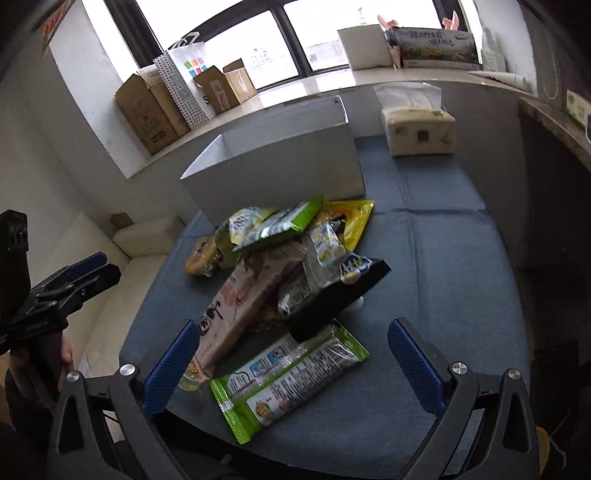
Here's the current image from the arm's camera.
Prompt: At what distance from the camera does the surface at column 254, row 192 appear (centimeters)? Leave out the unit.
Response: 35.1

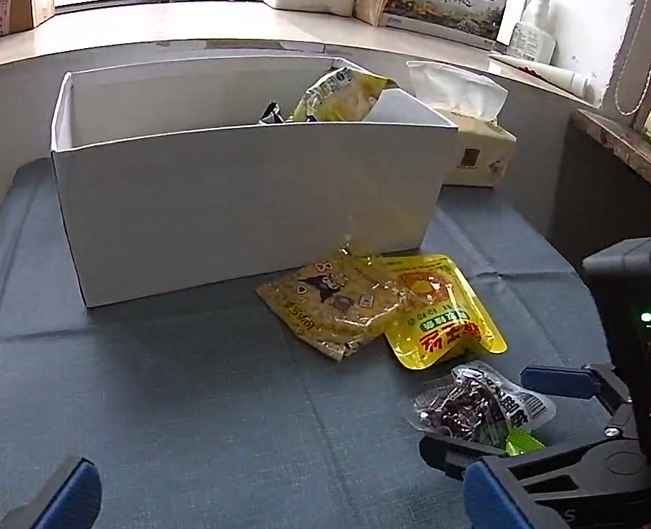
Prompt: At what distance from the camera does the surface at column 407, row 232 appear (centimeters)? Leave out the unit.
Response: 37.7

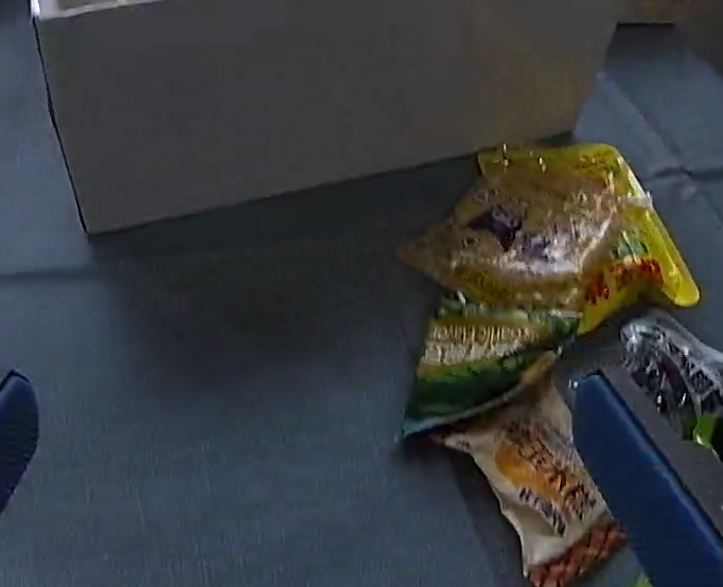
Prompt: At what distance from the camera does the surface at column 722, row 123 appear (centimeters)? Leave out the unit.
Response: 40.7

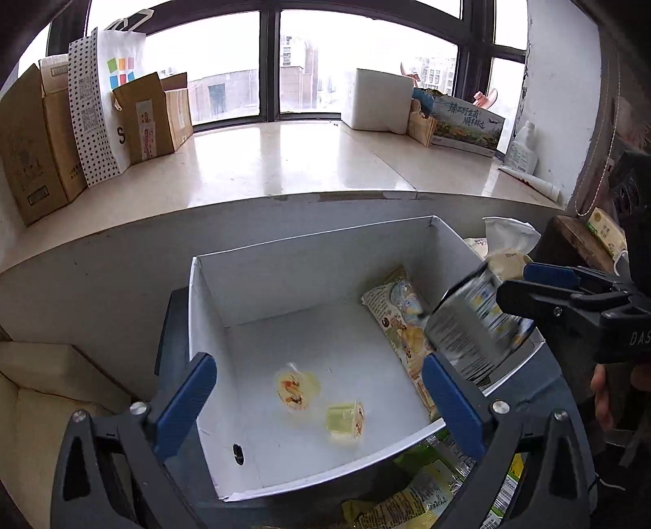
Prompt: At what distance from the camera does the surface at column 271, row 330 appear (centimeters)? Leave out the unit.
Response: 30.2

